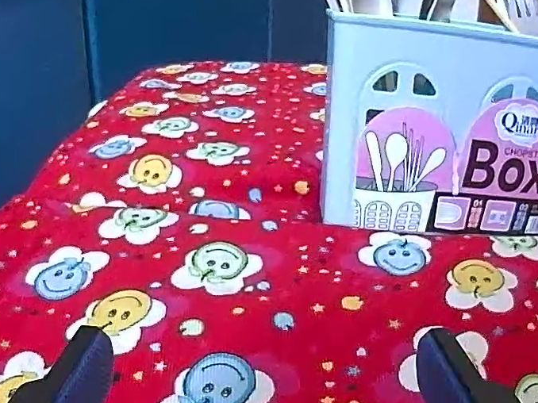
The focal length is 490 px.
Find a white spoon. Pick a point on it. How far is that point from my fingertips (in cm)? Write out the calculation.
Where the fingertips would meet: pixel (268, 332), depth ~ 13.1 cm
White spoon: pixel (370, 138), depth ~ 23.7 cm
Forward = object depth - fingertip depth = 23.7 - 13.1 = 10.6 cm
Right of the fingertips ~ 5.0 cm
Down from the fingertips ~ -6.7 cm
Distance = sqrt(forward**2 + right**2 + down**2) = sqrt(10.6**2 + 5.0**2 + (-6.7)**2) = 13.5 cm
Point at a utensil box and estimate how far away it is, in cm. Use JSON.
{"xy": [507, 131], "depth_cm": 22.9}
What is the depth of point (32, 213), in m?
0.261
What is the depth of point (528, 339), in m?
0.178
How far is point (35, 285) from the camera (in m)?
0.210
